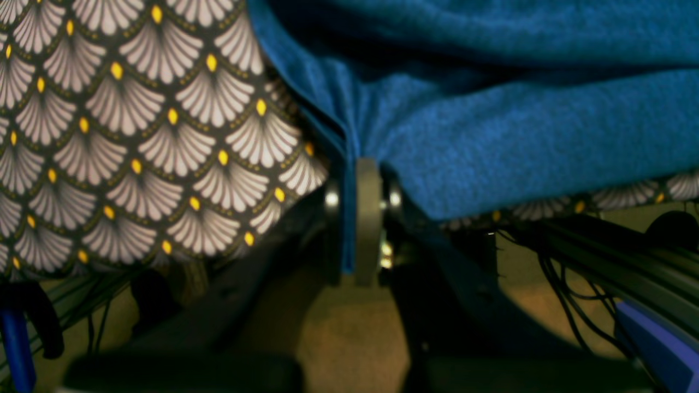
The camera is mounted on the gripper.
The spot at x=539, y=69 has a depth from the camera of 12.0 centimeters.
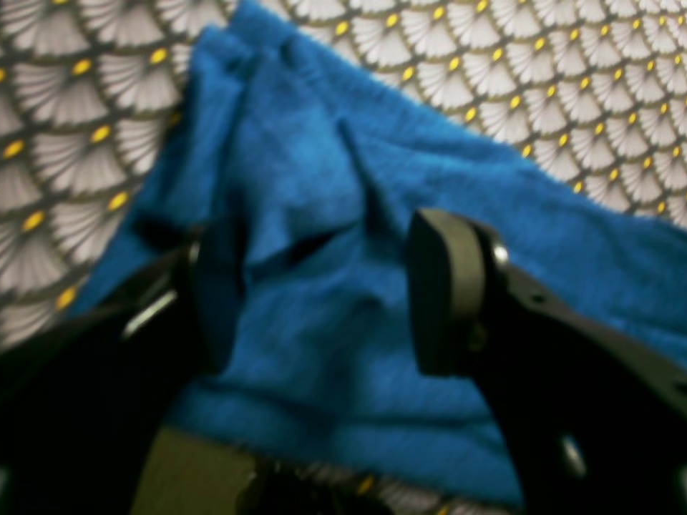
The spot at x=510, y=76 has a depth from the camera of 21.5 centimeters.
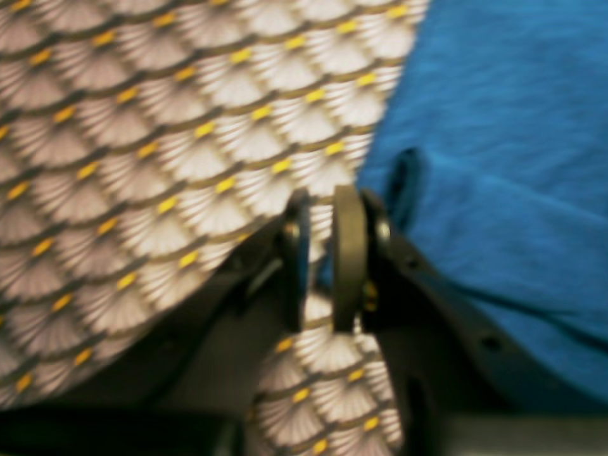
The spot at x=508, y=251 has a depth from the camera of 16.8 centimeters.
